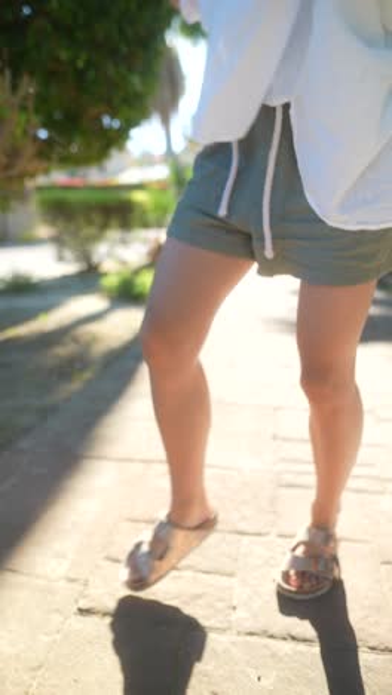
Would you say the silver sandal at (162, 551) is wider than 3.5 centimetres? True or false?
true

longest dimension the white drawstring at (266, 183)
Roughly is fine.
26 centimetres

